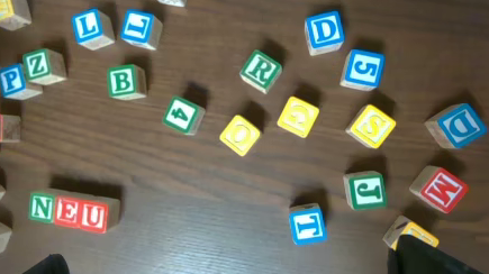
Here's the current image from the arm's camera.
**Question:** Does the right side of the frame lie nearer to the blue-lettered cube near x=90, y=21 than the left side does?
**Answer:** no

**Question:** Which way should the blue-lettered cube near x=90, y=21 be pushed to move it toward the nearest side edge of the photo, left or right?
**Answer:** left

